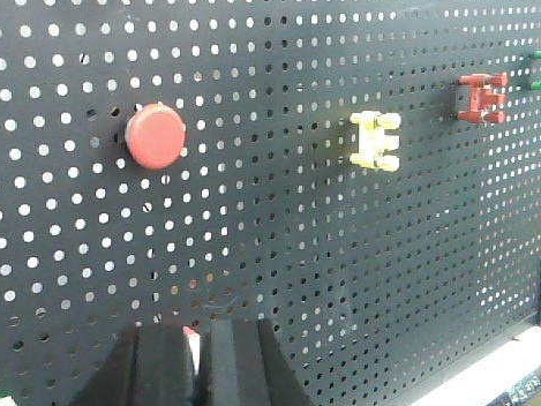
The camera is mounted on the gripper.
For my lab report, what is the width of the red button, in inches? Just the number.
1.5
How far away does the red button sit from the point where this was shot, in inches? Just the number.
13.0
